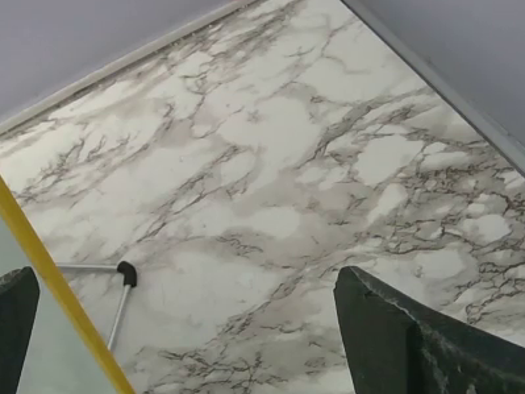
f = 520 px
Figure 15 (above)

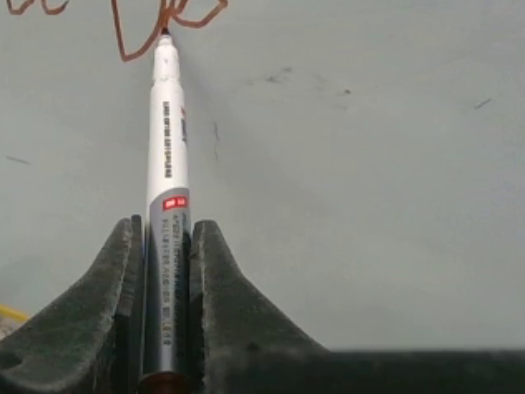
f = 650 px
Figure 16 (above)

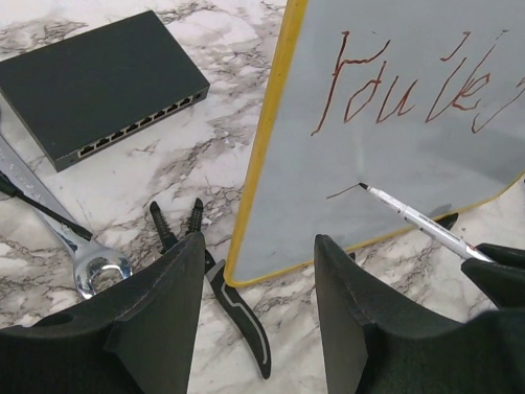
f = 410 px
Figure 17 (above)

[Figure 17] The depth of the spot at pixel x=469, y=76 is 9.1 in.
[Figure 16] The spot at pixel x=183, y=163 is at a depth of 6.2 in.
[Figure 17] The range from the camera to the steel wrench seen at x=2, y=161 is 13.2 in.
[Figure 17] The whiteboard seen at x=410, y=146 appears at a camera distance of 10.7 in.
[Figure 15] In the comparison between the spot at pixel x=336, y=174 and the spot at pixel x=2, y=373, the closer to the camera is the spot at pixel x=2, y=373.
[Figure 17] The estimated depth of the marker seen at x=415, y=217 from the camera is 10.8 in.
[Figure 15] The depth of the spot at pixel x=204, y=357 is 14.6 in.
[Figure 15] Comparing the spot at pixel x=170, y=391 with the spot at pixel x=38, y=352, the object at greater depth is the spot at pixel x=170, y=391.
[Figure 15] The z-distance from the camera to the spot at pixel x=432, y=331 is 3.9 in.
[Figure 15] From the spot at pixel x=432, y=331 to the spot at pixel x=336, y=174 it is 13.6 in.
